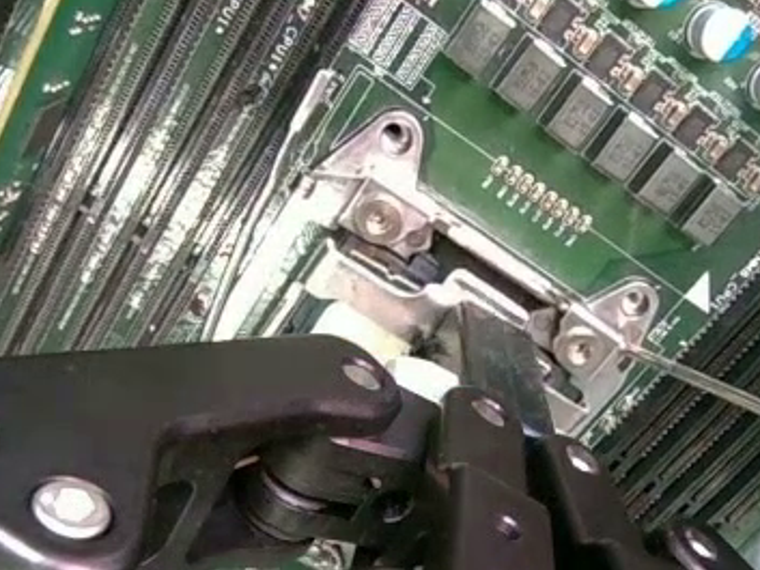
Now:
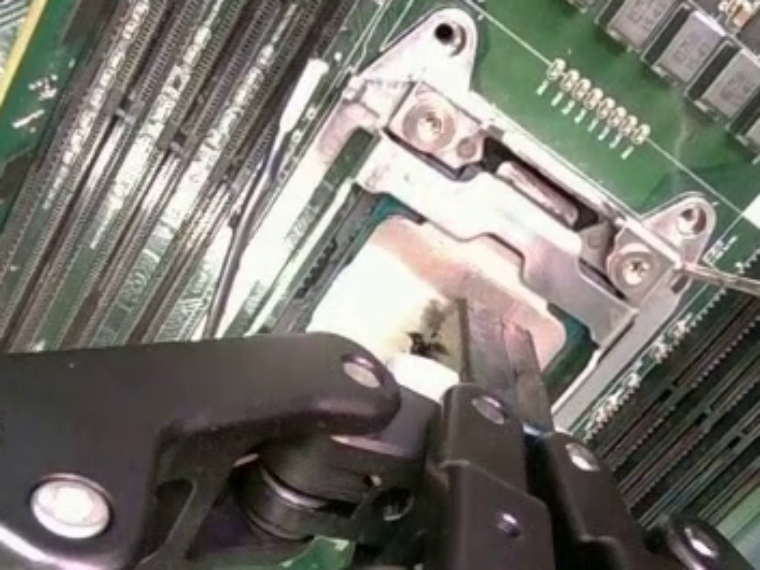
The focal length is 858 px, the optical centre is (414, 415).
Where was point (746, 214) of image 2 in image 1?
[688, 296]
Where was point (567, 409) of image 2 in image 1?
hidden
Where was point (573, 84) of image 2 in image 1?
[517, 179]
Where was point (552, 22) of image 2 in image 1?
[494, 122]
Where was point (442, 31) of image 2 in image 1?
[390, 130]
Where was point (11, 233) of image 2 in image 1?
out of view
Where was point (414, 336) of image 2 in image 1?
hidden
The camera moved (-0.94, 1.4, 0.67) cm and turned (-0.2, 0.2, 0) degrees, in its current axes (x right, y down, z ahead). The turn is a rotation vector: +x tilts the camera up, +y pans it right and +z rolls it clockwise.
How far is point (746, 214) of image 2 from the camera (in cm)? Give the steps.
In image 1: (688, 296)
Lens distortion: small
Corrected for the turn = (688, 296) rotated by (0.2, -0.2, 0) degrees = (685, 293)
Parallax in y = 293 − 214 = 79 px
Pixels from centre = 293 − 415 = -122 px
Depth = (focal length × move down − pixels from centre × move ahead) ÷ parallax = (858 × 1.4 − (-122) × 0.67) ÷ 79 = (1201.2 − (-81.74)) ÷ 79 = 1282.94 ÷ 79 = 16.2 cm
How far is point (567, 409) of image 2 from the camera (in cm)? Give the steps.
In image 1: hidden, so can't triangulate
Depth ≈ 17.9 cm
